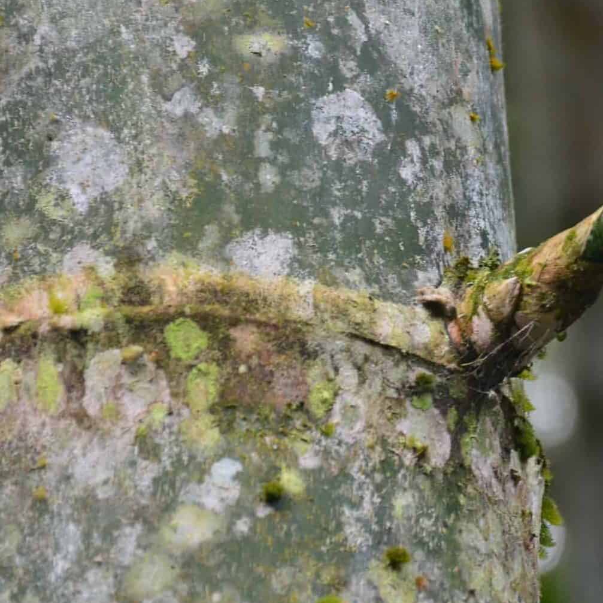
Prompt: Taking depth into account, what's the distance between the yellow-green lichen patch @ x=49, y=387 and the white lichen spot @ x=88, y=164? A rough figure will do. Answer in a sentence.
Response: The Euclidean distance from the yellow-green lichen patch @ x=49, y=387 to the white lichen spot @ x=88, y=164 measures 5 cm.

Prompt: How much length does the yellow-green lichen patch @ x=49, y=387 have? A rough figure will do. Answer in a sentence.
Response: The object referred to as the yellow-green lichen patch @ x=49, y=387 is roughly 1 cm long.

Prompt: Estimate how far from the lens the white lichen spot @ x=88, y=164 is. A rough figure will do. Answer in a sentence.
Response: The estimated depth of the white lichen spot @ x=88, y=164 from the camera is 41 cm.

